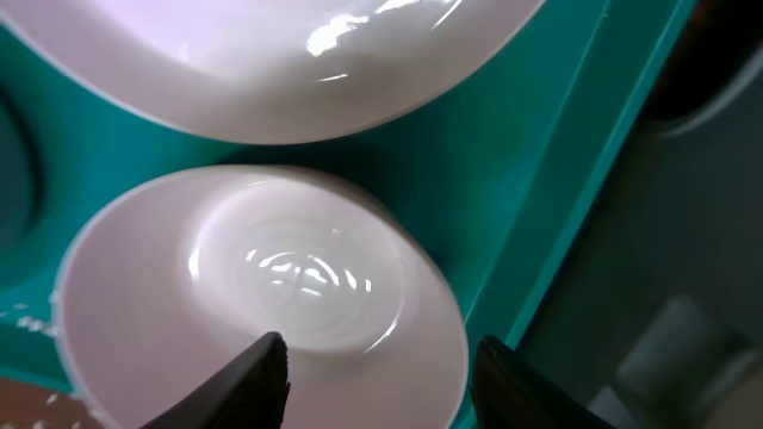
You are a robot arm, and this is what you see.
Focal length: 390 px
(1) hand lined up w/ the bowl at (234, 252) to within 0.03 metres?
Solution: no
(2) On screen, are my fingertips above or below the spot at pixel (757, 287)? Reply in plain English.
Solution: In the photo, the fingertips are below the spot at pixel (757, 287).
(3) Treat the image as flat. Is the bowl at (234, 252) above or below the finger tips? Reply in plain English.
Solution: The bowl at (234, 252) appears above the finger tips in the image.
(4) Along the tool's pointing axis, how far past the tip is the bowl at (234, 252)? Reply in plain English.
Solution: Around 0.045 metres forward.
